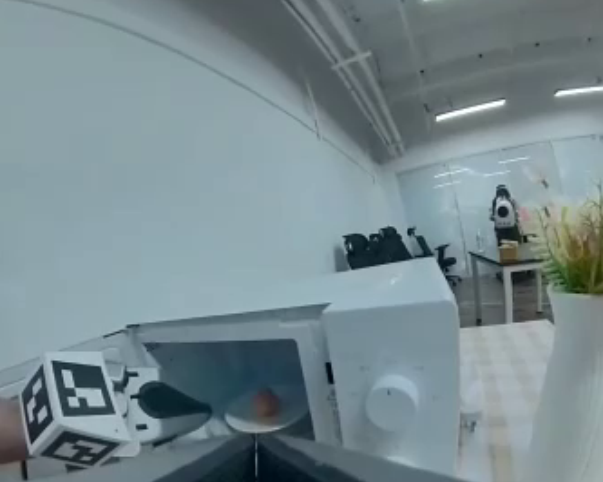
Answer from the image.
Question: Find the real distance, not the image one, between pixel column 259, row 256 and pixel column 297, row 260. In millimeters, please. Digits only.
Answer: 392

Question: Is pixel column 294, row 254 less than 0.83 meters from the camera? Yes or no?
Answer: no

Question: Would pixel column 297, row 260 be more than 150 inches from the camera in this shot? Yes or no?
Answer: no

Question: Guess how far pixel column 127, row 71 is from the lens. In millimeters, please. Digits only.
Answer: 877

